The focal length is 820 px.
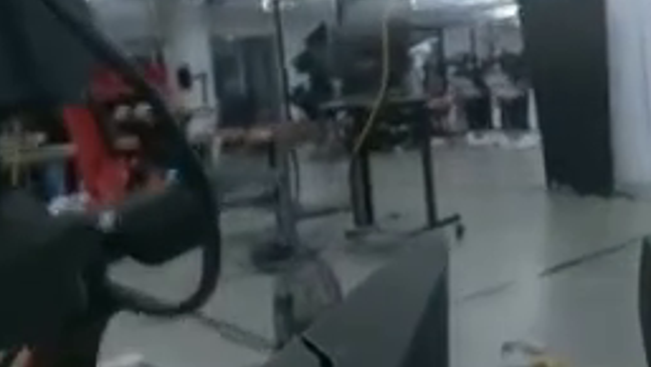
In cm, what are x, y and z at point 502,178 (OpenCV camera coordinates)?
(125.8, -3.5, 571.9)

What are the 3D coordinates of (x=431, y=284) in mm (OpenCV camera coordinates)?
(12, 11, 90)

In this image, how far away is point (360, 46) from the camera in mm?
5221

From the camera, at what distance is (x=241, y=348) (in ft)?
11.572

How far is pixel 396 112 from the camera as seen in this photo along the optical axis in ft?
18.004

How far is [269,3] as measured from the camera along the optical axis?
549.9 centimetres

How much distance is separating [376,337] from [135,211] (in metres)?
0.291

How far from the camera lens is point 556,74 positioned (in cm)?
528.4

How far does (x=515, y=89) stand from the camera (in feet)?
17.922

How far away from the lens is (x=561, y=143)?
533.3 cm

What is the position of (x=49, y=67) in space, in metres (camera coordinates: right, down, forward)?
(-0.085, -0.037, 0.274)

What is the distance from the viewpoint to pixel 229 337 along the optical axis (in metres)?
3.711

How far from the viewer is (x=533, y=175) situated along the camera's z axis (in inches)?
223.94
